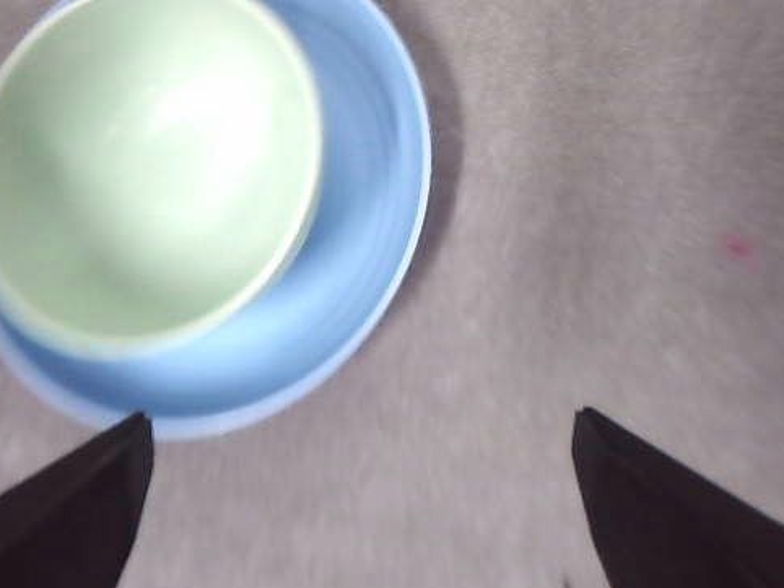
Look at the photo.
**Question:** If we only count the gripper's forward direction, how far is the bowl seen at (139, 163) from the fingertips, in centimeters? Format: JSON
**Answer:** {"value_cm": 21.2}

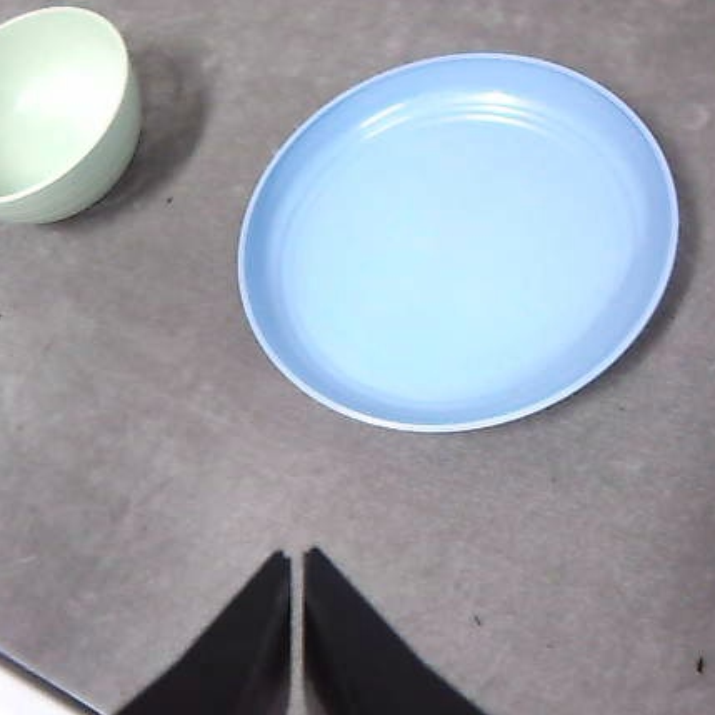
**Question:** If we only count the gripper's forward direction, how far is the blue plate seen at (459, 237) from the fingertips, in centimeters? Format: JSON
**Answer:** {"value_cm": 27.2}

